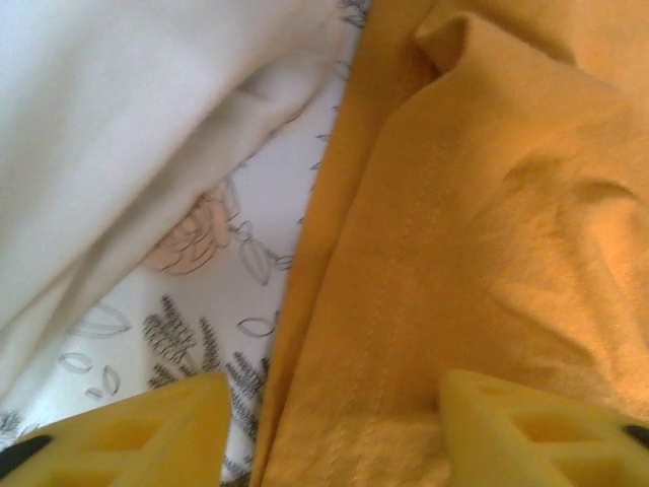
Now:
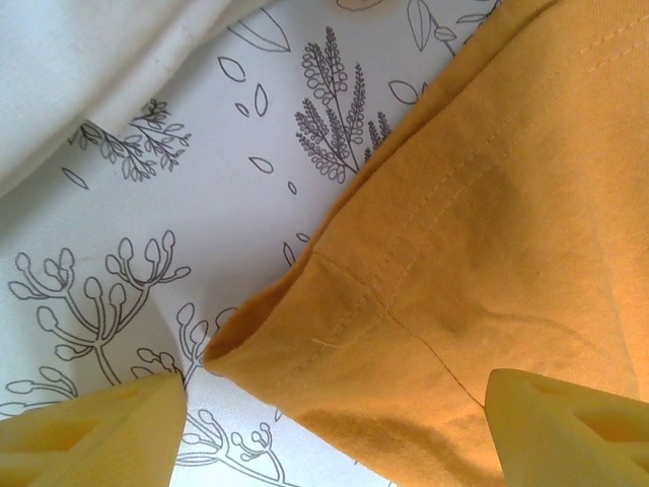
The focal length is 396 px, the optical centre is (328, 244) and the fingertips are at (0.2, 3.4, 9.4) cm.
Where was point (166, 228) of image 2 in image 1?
out of view
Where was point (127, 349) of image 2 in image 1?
out of view
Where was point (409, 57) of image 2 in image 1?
[254, 294]
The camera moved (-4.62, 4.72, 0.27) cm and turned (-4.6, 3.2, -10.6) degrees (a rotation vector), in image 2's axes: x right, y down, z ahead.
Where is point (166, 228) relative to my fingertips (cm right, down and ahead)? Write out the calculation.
Same point in image 1: out of view, so can't triangulate
Estimated depth ≈ 8.8 cm
Right of the camera = (x - centre x) · depth / focal length = (166 - 328) · 8.8 / 396 = -3.6 cm
Down from the camera = (y - centre y) · depth / focal length = (228 - 244) · 8.8 / 396 = -0.4 cm
From the fingertips = (right, down, depth) - fingertips = (-3.6, -0.4, 8.8) - (0.2, 3.4, 9.4) = (-3.8, -3.8, -0.6) cm
Between the fingers? no
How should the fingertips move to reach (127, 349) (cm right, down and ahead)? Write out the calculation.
Same point in image 1: out of view, so can't triangulate
Estimated depth ≈ 9.1 cm
Right of the camera = (x - centre x) · depth / focal length = (127 - 328) · 9.1 / 396 = -4.6 cm
Down from the camera = (y - centre y) · depth / focal length = (349 - 244) · 9.1 / 396 = 2.4 cm
From the fingertips = (right, down, depth) - fingertips = (-4.6, 2.4, 9.1) - (0.2, 3.4, 9.4) = (-4.8, -1.0, -0.3) cm
Between the fingers? maybe
